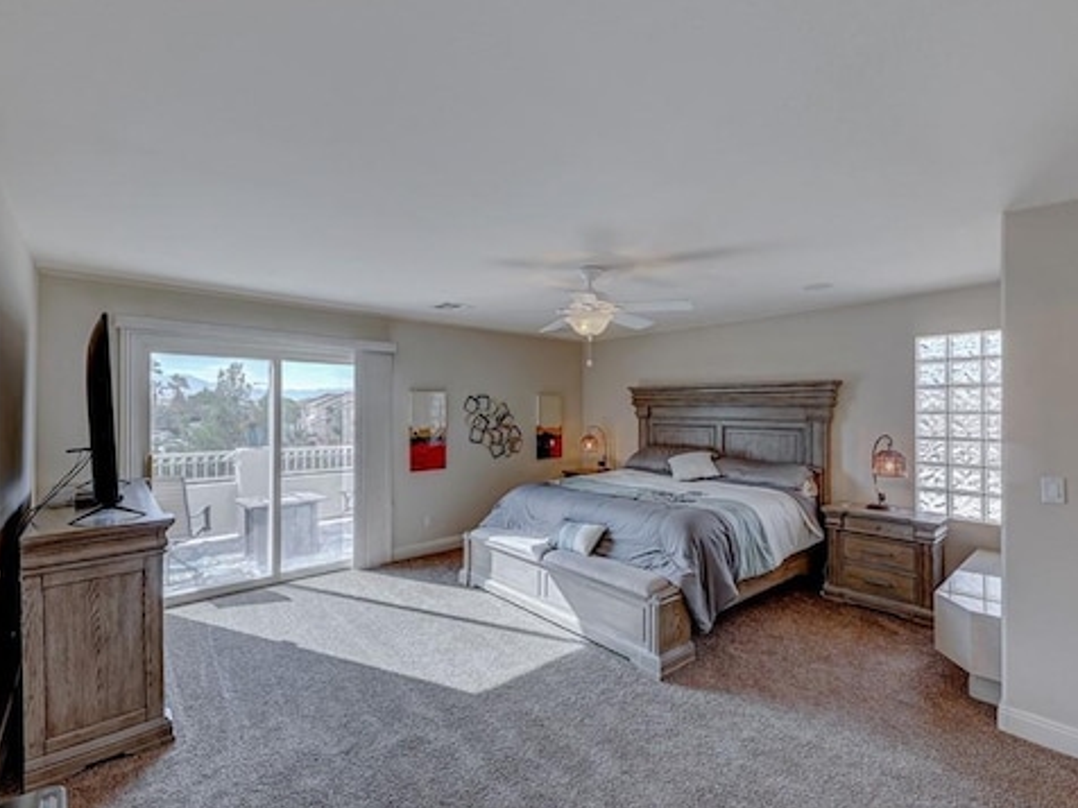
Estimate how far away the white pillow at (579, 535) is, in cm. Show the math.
Opposite edges: (556, 531), (601, 541)
True size ~ 32.6 cm
Size in pixels = sqrt((601 - 556)**2 + (541 - 531)**2) = 46 px
Focal length ~ 580 px
Distance = focal length * true size / size in pixels = 580 * 32.6 / 46 = 411.0 cm
